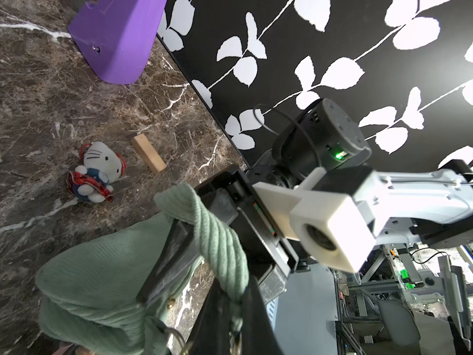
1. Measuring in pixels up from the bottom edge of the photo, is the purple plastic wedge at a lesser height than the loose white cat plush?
No.
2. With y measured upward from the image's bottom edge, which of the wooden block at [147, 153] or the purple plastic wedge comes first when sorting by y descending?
The purple plastic wedge.
